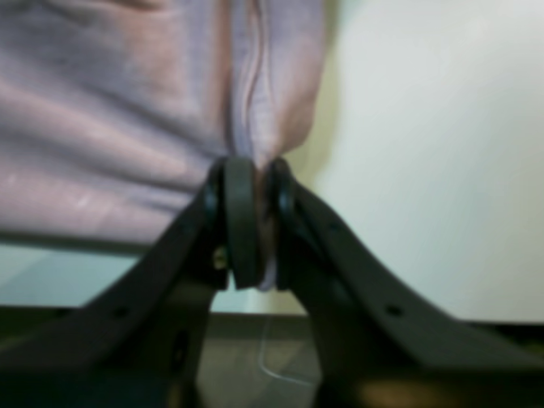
- Estimate depth: pixel (174, 270).
- 2.6 inches
- Is pixel (372, 114) in excess of 7 inches from the lens? (yes/no)
- No
- Checking: how far is pixel (370, 30) from my camera right now?
- 4.8 inches
- farther from camera: pixel (519, 222) than pixel (249, 18)? (yes/no)
- Yes
- How far is pixel (249, 18) located from pixel (370, 30)?
- 2.0 inches
- Which lies at a shorter distance from the camera: pixel (194, 118) or pixel (82, 326)?
- Pixel (82, 326)
- Determine the distance from pixel (174, 270) to pixel (519, 222).
- 6.6 inches
